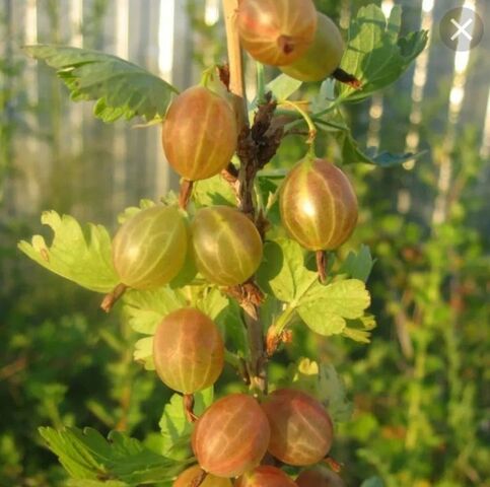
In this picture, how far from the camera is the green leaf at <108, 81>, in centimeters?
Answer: 26.2 centimeters.
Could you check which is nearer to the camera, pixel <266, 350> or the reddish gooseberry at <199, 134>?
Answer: The reddish gooseberry at <199, 134>.
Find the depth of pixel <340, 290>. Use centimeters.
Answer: 28.8 centimeters.
